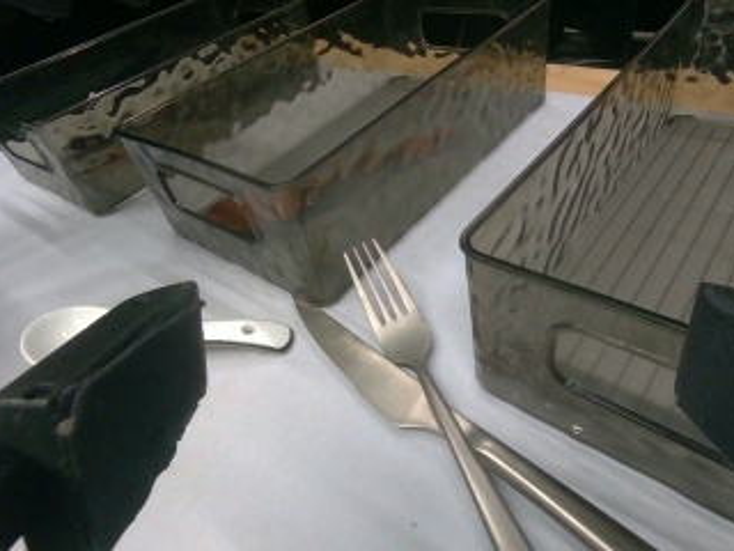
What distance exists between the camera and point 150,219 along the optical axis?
1.188 ft

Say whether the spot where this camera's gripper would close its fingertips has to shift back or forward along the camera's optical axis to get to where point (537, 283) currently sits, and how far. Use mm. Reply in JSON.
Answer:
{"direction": "forward", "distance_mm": 29}

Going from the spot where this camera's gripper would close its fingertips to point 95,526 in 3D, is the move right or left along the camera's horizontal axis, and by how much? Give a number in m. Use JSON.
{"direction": "left", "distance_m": 0.048}

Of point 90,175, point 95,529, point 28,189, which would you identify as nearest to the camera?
point 95,529

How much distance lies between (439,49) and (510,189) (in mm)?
290

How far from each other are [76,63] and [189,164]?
0.311m

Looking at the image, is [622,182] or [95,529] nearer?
[95,529]

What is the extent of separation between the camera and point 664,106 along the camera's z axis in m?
0.300

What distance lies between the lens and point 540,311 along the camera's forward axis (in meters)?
0.148

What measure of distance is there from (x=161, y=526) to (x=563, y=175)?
213 mm

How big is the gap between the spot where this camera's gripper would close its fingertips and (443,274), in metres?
0.153

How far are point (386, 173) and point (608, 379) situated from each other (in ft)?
0.467

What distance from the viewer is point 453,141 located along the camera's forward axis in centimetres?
29.5

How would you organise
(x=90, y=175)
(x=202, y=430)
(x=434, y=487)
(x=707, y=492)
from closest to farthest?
(x=707, y=492)
(x=434, y=487)
(x=202, y=430)
(x=90, y=175)

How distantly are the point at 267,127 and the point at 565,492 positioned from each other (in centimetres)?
31.3

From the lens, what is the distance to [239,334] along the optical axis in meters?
0.243

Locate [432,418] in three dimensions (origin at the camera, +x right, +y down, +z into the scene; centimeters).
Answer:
(2.6, 5.7, 19.7)

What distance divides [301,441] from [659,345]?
14.0cm

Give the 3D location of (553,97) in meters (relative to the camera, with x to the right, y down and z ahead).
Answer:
(0.145, -0.138, 0.378)

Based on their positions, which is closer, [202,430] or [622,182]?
[202,430]

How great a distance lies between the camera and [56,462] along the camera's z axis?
6.0cm

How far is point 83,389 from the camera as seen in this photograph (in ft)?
0.202

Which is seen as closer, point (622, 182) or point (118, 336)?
point (118, 336)

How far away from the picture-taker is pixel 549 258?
0.749 ft

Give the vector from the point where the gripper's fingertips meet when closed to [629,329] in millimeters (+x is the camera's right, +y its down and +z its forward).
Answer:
(56, 6, 17)

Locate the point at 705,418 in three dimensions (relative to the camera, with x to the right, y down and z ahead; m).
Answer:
(0.053, 0.023, 0.076)

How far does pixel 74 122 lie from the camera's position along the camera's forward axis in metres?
0.342
